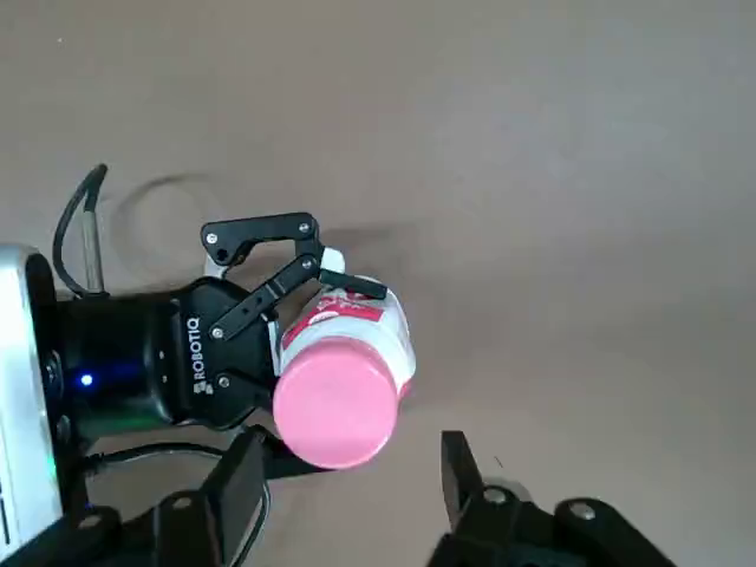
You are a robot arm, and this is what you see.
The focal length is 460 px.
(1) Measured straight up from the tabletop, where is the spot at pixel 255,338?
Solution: about 0.096 m
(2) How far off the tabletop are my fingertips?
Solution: about 0.189 m
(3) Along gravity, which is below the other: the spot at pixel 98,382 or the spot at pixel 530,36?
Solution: the spot at pixel 530,36
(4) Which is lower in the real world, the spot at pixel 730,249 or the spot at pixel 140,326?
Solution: the spot at pixel 730,249
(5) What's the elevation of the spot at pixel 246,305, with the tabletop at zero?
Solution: about 0.099 m
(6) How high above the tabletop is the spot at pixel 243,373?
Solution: about 0.096 m
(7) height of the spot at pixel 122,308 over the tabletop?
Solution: about 0.105 m
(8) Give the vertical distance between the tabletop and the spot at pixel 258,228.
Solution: about 0.085 m
